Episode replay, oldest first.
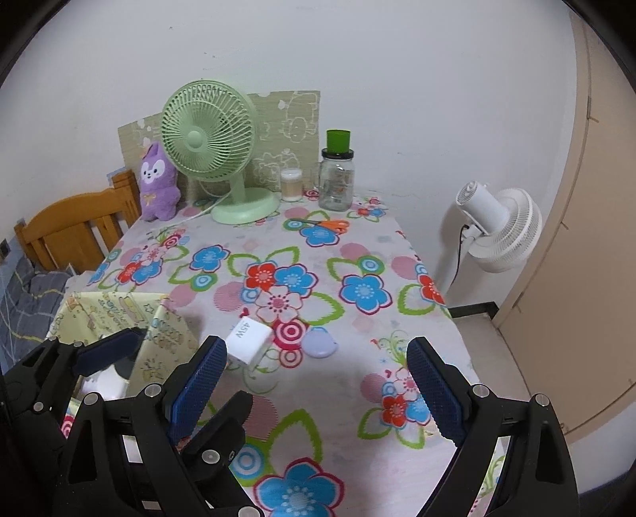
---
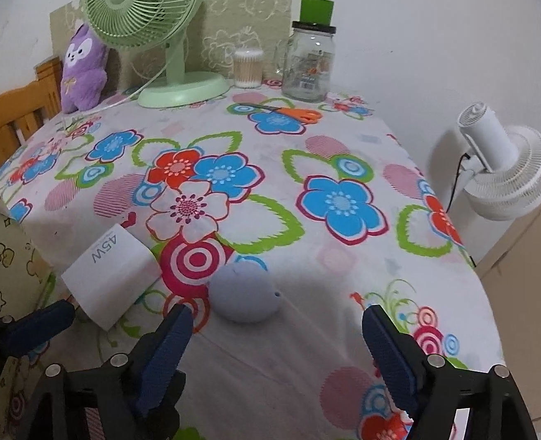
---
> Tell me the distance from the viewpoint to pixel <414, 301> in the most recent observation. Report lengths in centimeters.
Estimated at 15.1cm.
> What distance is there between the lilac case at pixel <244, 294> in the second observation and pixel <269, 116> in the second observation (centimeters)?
27.2cm or so.
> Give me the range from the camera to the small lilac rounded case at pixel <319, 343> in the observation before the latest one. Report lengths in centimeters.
Roughly 29.7cm from the viewpoint.
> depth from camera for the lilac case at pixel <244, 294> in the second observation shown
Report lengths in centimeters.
I'd estimate 14.2cm.
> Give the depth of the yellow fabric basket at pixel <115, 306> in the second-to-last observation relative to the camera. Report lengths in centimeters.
It's about 23.1cm away.
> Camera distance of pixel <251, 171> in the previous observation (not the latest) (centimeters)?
Its depth is about 61.8cm.
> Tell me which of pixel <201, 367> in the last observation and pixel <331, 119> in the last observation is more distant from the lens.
Farther: pixel <331, 119> in the last observation
